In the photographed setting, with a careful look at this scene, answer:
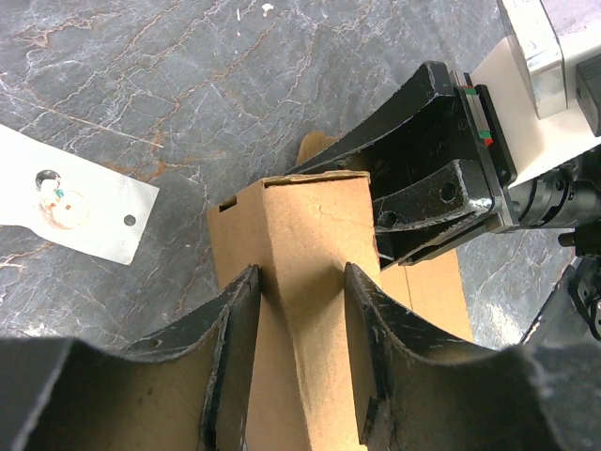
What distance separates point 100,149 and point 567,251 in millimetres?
444

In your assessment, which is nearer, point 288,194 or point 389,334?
point 389,334

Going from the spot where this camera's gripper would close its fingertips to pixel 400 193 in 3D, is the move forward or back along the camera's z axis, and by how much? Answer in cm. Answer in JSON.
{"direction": "forward", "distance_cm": 2.1}

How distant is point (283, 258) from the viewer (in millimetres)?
138

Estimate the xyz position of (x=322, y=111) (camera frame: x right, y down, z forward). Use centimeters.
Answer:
(1.1, -8.1, 25.9)

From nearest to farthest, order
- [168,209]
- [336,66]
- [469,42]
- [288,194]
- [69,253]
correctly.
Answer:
[288,194] < [69,253] < [168,209] < [336,66] < [469,42]

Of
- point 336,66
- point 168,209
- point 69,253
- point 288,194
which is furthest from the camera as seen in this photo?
point 336,66

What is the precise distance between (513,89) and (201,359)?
15.1 centimetres

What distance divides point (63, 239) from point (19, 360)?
171 millimetres

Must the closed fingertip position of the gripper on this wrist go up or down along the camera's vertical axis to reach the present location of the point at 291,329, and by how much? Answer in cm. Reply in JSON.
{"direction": "down", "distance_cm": 1.9}

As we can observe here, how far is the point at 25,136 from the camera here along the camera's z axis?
169mm

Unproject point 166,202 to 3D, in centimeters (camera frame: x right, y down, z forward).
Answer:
(-7.8, -1.3, 20.5)

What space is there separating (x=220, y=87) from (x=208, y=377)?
0.196m

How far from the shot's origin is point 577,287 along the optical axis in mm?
382

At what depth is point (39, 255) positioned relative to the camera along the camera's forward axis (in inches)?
6.89

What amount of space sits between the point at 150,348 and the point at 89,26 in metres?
0.199

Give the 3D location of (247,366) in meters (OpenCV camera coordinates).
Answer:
(-0.018, 0.044, 0.114)

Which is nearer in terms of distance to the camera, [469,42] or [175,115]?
[175,115]

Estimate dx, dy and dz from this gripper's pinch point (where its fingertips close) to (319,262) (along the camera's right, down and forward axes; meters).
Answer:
(0.008, -0.005, -0.004)

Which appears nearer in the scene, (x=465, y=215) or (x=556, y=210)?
(x=465, y=215)

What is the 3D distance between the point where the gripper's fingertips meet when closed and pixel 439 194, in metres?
0.066

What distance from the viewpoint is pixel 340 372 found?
14.6 centimetres

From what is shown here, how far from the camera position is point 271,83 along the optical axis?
24.2 centimetres

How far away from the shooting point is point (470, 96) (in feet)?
0.530

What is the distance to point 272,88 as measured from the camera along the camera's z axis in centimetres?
24.2

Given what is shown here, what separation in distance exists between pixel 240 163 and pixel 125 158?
65 millimetres

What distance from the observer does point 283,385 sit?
0.147 m
